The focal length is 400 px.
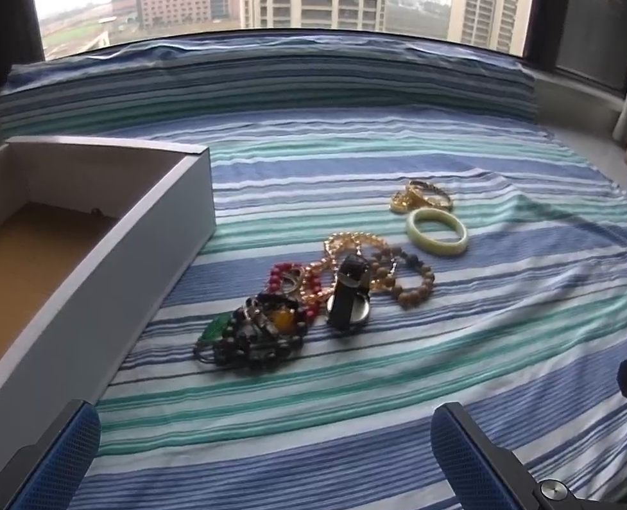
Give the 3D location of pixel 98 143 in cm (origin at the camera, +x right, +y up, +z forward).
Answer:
(-23.3, 12.9, 38.1)

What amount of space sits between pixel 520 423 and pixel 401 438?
0.110 meters

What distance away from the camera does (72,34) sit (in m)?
0.668

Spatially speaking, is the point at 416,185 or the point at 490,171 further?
the point at 490,171

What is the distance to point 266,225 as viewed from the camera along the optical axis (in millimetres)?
450

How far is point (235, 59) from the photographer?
2.211ft

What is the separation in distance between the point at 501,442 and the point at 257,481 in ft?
0.634

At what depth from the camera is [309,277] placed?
0.382 m

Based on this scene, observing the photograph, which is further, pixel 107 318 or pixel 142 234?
pixel 142 234

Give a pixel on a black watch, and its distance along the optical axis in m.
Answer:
(348, 293), 0.311 m

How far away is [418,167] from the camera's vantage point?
1.935ft

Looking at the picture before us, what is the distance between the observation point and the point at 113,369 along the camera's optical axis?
0.282 m

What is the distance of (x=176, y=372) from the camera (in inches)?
11.64

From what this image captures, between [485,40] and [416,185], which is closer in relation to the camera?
[416,185]

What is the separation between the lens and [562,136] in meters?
0.850

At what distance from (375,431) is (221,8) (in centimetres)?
86.6

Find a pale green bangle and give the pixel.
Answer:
(438, 230)

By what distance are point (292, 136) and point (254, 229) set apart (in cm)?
25.8

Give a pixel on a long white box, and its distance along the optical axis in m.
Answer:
(74, 277), 0.229 m

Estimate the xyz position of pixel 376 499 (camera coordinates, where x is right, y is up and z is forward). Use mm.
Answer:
(48, -164, 232)
